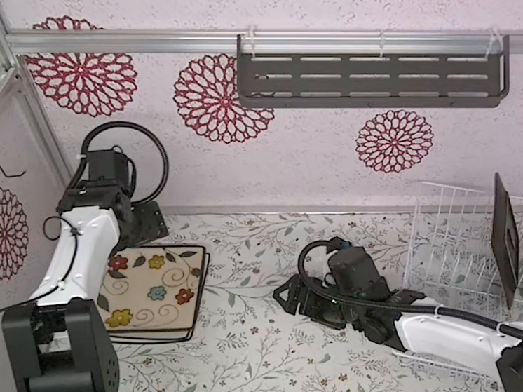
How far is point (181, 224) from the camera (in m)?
1.212
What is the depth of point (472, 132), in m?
1.138
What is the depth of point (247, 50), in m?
0.941
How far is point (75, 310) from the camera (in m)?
0.546
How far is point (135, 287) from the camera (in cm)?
105.9
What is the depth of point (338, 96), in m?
0.949
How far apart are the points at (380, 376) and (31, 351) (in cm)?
61.3
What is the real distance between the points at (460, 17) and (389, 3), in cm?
13.2
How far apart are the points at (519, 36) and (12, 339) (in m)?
0.925
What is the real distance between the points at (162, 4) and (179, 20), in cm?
3.7
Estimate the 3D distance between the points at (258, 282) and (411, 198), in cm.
45.0
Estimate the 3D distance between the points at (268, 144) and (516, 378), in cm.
78.3
